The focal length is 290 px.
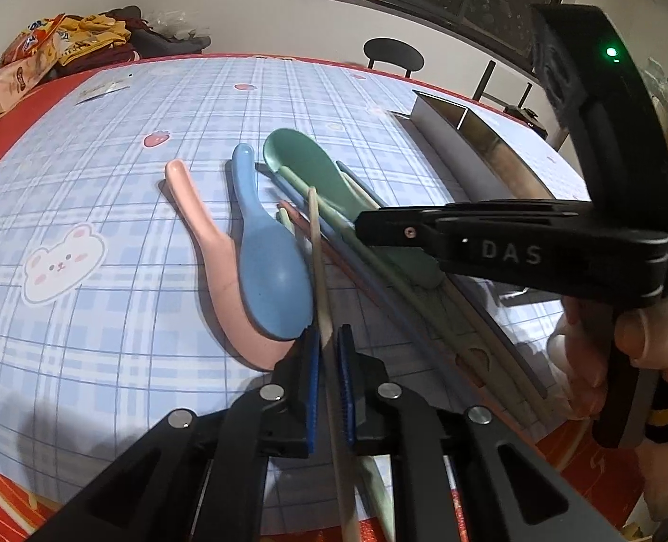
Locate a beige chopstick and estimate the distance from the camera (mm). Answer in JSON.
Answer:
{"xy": [317, 264], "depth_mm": 147}

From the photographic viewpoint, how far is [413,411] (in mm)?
69

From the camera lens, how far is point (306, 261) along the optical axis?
15.4cm

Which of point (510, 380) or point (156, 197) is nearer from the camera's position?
point (510, 380)

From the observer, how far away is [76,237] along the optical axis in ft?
0.421

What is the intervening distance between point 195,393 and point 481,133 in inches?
15.63

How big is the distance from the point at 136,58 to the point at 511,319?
947 millimetres

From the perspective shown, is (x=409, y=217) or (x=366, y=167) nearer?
(x=409, y=217)

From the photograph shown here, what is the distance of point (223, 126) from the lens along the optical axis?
0.756ft

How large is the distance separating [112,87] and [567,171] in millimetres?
870

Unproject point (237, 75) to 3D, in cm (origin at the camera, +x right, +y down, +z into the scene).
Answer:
(-13.6, -27.9, 33.2)

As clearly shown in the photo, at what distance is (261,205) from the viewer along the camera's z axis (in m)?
0.167

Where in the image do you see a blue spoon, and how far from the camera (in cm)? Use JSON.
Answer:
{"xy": [269, 274], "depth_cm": 12.3}

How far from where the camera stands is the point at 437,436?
5.9 centimetres

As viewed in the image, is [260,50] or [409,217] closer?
[409,217]

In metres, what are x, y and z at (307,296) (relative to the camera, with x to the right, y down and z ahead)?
(-0.012, 0.011, 0.130)

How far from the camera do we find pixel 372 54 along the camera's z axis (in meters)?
0.911

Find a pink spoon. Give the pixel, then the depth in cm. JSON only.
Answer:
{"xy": [205, 236], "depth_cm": 14.4}

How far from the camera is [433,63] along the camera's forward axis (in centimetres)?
109.0

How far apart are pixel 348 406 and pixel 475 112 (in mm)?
630

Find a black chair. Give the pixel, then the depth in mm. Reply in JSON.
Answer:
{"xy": [392, 56], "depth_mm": 900}
